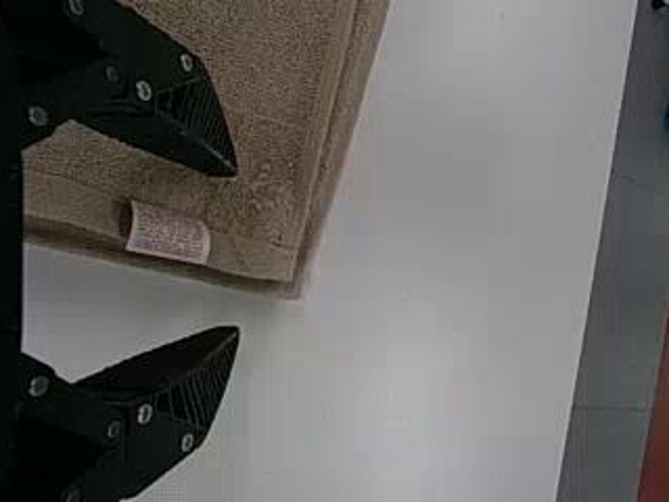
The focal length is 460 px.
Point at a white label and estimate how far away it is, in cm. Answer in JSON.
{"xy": [170, 233], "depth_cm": 16.3}
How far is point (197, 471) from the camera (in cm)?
20.4
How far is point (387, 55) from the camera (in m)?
0.240
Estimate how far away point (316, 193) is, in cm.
21.1
